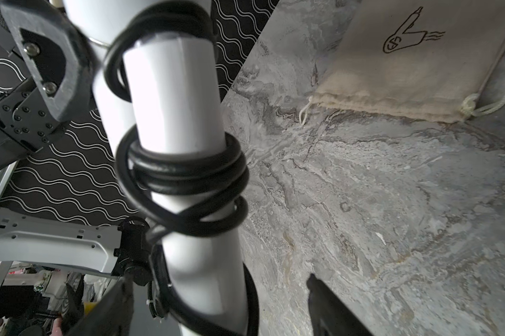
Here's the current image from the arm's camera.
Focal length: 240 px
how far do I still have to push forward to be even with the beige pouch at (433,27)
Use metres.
0.272 m
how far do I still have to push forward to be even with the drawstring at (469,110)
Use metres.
0.165 m
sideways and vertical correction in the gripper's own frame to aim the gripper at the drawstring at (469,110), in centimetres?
23.8 cm to the right and 2.3 cm up
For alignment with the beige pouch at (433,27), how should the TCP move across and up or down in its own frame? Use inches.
10.3 in to the right and 3.6 in up
